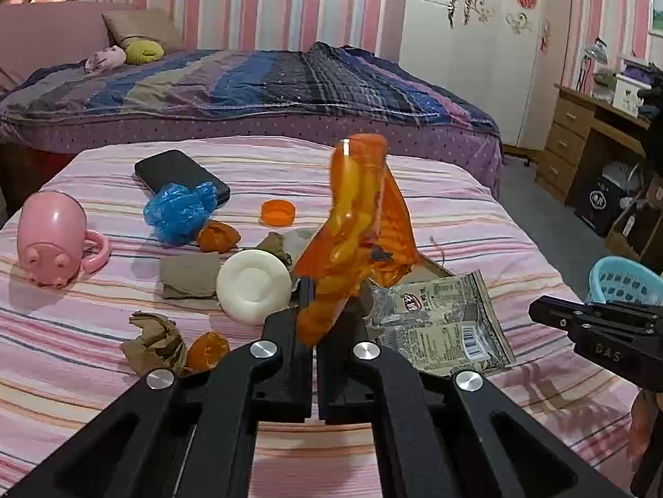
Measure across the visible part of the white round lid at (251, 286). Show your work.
Physical span ~ 6.0 cm
Edge pixels: (220, 306), (285, 265)
Apparent span = sqrt((285 - 220)**2 + (306 - 265)**2) = 77 px
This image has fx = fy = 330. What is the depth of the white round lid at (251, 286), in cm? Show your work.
Distance = focal length * physical span / apparent span = 330 * 6.0 / 77 = 25.7 cm
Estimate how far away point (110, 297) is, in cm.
24.1
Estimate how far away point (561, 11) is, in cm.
183.4
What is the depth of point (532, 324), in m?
0.25
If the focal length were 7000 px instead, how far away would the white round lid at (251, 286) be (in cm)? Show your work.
Distance = focal length * physical span / apparent span = 7000 * 6.0 / 77 = 545.5 cm
